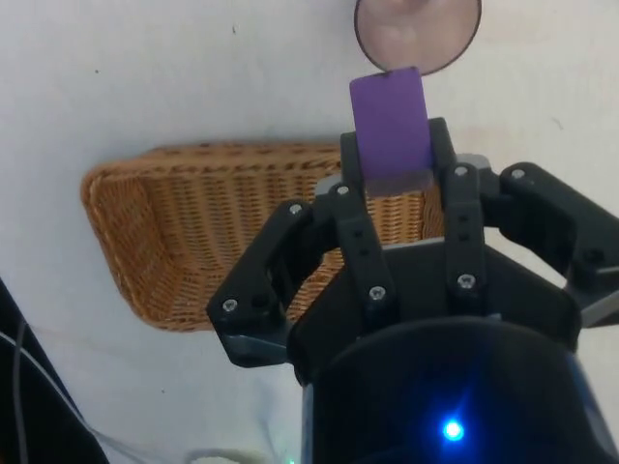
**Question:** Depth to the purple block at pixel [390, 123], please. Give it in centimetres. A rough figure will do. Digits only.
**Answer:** 20

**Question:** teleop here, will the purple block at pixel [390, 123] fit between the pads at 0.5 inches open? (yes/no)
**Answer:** no

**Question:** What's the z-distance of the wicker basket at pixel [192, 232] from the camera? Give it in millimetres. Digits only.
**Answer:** 533

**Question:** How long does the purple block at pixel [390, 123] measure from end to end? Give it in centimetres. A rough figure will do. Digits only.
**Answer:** 4

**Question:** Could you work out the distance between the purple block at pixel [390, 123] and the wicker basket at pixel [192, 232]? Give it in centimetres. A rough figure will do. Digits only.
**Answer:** 36

